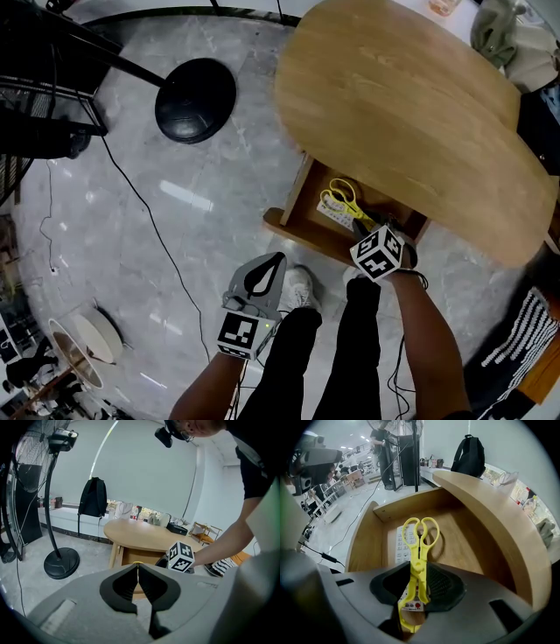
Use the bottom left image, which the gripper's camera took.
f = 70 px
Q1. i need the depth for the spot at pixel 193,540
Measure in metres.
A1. Approx. 0.650 metres.

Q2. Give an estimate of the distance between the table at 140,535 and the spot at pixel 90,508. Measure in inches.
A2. Approx. 28.9 inches.

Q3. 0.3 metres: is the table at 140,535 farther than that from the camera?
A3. Yep.

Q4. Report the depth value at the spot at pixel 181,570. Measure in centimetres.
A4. Approx. 18.0 centimetres.

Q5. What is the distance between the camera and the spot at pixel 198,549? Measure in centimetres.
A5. Approx. 45.0 centimetres.

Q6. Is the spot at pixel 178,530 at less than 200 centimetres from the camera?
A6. Yep.

